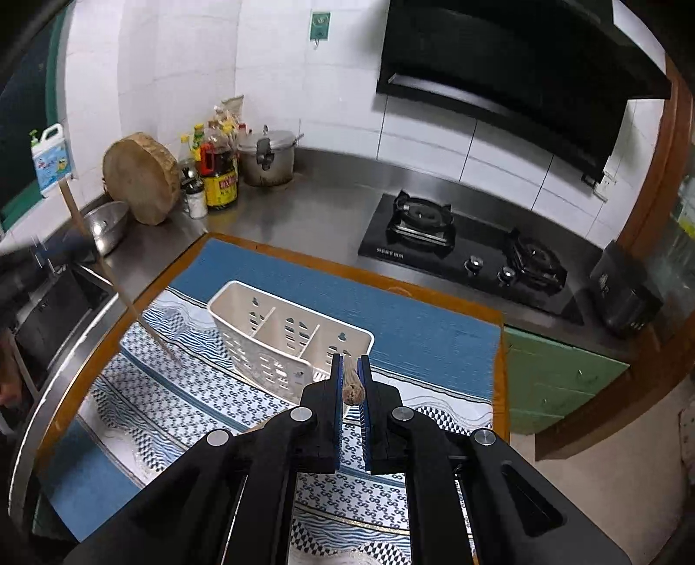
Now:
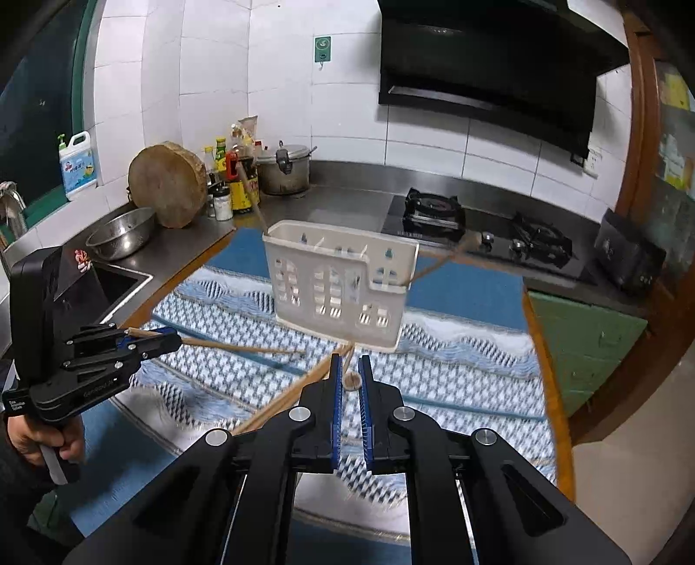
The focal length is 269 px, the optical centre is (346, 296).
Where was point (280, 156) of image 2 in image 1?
[260, 148]
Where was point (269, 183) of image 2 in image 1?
[249, 174]
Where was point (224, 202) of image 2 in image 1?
[197, 200]
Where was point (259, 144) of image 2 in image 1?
[243, 127]
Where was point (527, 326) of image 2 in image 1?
[493, 390]
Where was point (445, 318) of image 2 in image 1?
[403, 381]
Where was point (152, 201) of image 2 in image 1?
[125, 196]
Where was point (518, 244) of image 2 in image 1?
[507, 274]
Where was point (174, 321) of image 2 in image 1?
[140, 358]
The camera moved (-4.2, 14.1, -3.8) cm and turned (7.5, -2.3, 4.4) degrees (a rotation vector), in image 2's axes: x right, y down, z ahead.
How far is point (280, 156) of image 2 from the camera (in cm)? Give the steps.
In image 1: (260, 148)
Lens distortion: too large to triangulate
Depth by eye ≈ 82.4 cm
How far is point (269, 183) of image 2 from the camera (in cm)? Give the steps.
In image 1: (249, 174)
Lens distortion: too large to triangulate
Depth by eye ≈ 94.9 cm
